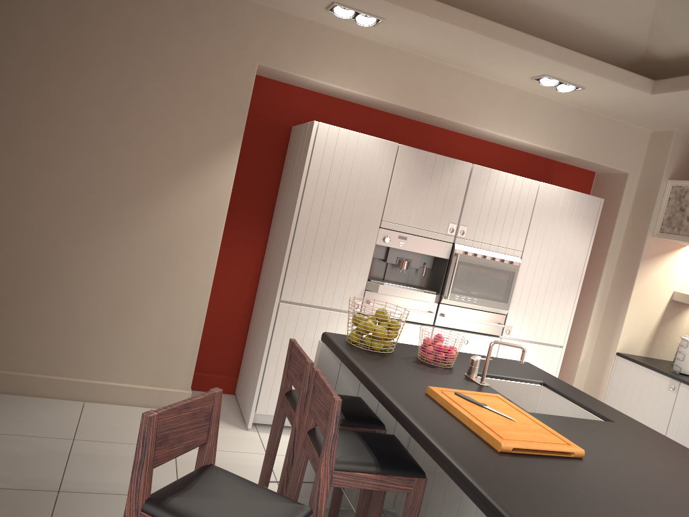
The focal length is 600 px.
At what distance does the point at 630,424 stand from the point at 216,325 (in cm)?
316

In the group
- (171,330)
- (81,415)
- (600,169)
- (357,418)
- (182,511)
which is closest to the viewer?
(182,511)

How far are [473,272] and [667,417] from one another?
6.25ft

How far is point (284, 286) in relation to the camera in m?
4.24

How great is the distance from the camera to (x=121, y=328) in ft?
13.9

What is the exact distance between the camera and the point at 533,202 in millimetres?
4758

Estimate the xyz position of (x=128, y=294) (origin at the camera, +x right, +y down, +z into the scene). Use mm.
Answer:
(-1529, 279, 4219)

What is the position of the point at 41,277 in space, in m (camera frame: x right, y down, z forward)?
(-2.05, 0.15, 4.03)

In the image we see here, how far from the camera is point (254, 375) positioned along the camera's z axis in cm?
442

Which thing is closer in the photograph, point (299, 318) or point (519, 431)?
point (519, 431)

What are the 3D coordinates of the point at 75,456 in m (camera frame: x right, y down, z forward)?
(-1.55, 1.16, 3.44)

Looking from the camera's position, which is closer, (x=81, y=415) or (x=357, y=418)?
(x=357, y=418)

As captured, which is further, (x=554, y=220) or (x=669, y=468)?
(x=554, y=220)

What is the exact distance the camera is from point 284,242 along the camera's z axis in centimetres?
430

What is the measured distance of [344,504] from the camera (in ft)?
11.6

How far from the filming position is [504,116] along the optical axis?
490cm

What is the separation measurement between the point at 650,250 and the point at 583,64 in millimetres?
1993

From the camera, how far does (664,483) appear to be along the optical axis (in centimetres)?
214

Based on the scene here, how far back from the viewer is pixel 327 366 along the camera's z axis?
336 cm

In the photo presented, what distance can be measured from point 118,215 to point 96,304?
64 cm

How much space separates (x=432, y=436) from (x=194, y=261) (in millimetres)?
2701

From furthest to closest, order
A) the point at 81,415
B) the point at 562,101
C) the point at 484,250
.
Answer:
1. the point at 562,101
2. the point at 484,250
3. the point at 81,415

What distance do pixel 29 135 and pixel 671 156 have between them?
5.03m
